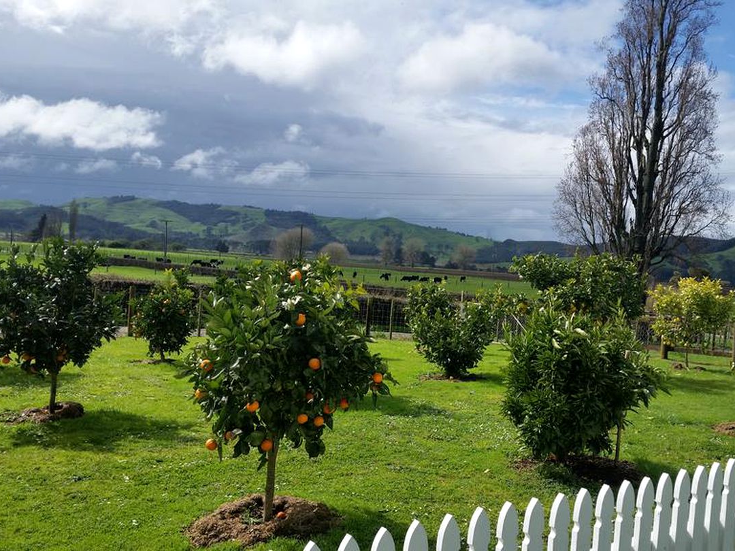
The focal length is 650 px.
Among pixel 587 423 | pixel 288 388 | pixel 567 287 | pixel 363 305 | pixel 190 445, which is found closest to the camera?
pixel 288 388

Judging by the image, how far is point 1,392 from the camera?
1211 centimetres

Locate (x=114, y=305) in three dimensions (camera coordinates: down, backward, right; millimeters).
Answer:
(450, -9862, -3735)

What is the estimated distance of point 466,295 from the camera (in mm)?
38660

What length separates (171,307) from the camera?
54.8 feet

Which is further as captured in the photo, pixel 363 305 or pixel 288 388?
pixel 363 305

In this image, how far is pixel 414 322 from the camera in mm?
16881

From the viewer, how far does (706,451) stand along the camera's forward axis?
927 centimetres

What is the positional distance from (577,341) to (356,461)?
3.16 metres

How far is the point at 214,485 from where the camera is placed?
7.31 metres

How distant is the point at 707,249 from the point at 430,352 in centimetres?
2103

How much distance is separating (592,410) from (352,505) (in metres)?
2.92

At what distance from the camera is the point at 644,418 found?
36.9 feet

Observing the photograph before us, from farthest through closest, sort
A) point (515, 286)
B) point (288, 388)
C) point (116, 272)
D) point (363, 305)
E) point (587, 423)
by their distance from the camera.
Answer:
1. point (515, 286)
2. point (116, 272)
3. point (363, 305)
4. point (587, 423)
5. point (288, 388)

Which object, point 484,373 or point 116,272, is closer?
point 484,373

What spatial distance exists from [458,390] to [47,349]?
8302mm

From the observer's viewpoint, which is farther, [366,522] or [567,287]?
[567,287]

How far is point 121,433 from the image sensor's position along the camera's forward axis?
9482mm

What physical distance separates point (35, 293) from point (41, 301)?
154mm

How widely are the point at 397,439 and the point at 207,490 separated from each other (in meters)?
3.17

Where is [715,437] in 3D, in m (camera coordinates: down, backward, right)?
(2.58, -10.08, 5.52)

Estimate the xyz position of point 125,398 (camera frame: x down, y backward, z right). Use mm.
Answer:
(2204, -11924, -4325)

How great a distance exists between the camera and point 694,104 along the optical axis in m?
27.2
